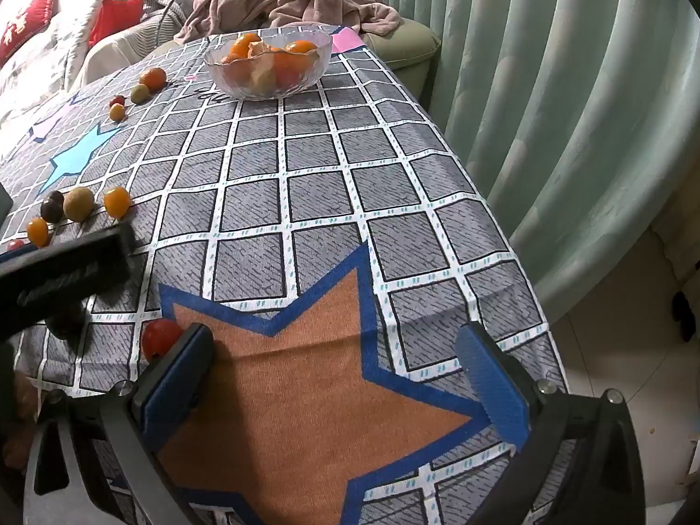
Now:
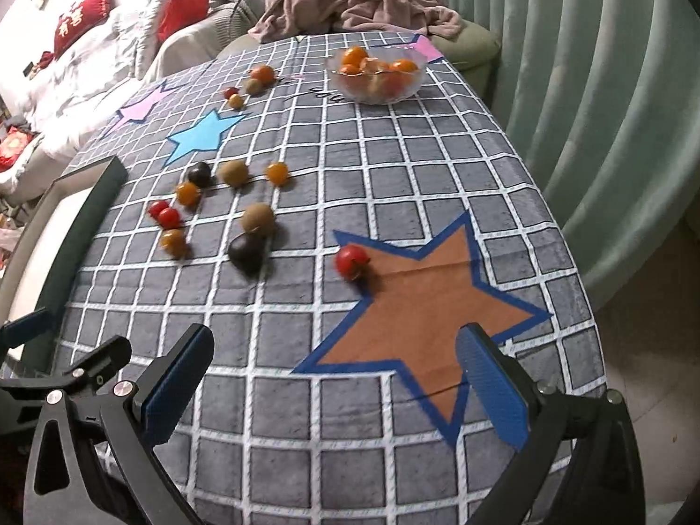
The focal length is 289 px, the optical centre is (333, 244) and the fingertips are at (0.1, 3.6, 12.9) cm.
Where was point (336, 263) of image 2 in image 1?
[143, 342]
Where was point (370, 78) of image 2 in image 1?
[252, 66]
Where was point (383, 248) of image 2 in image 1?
[217, 314]
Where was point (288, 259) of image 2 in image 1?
[107, 327]
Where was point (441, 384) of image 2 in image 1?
out of view
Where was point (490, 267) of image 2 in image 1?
[397, 342]
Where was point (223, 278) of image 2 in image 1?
[51, 345]
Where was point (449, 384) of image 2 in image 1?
out of view
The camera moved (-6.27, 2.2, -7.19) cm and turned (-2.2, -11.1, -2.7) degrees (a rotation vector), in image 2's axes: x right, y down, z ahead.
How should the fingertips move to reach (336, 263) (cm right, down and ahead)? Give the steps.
Match in image 1: (143, 342)
Lens distortion: too large to triangulate
Estimated depth ~ 18.2 cm
Right of the camera = (x - centre x) * depth / focal length = (336 - 333) * 18.2 / 289 = 0.2 cm
Down from the camera = (y - centre y) * depth / focal length = (263 - 244) * 18.2 / 289 = 1.2 cm
From the fingertips = (right, down, depth) - fingertips = (0.2, 1.2, 18.2) - (0.1, 3.6, 12.9) = (0.1, -2.4, 5.3) cm
Between the fingers? no
